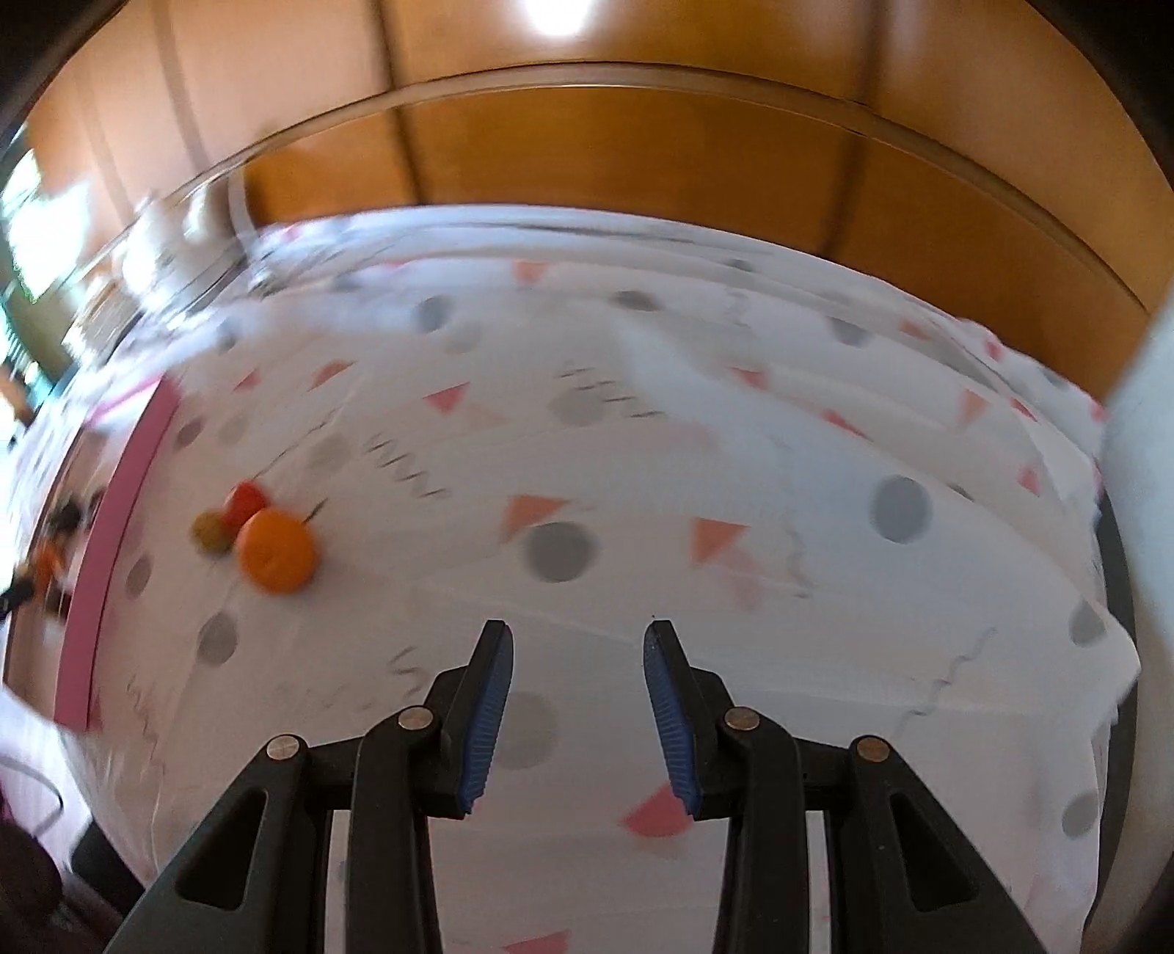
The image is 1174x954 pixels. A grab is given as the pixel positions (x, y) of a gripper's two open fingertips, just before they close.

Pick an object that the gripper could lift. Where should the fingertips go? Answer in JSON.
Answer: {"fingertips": [[255, 611], [322, 514]]}

